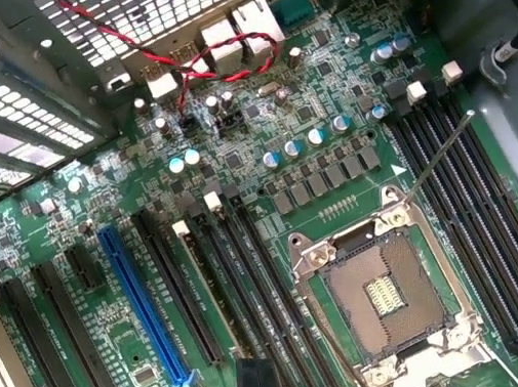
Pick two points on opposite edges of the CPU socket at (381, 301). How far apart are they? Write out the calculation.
Actual span ≈ 7.8 cm
Edges: (321, 332), (452, 265)
Span in the image = √((452 - 321)² + (332 - 265)²) = 147 px
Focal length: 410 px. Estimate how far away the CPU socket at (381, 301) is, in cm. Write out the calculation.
Depth = focal length · actual span / span in the image = 410 · 7.8 / 147 = 21.8 cm
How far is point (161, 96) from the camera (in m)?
0.208
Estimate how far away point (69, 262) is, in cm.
21.3
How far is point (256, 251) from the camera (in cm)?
21.3
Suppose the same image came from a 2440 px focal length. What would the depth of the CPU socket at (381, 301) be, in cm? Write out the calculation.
Depth = focal length · actual span / span in the image = 2440 · 7.8 / 147 = 129.5 cm
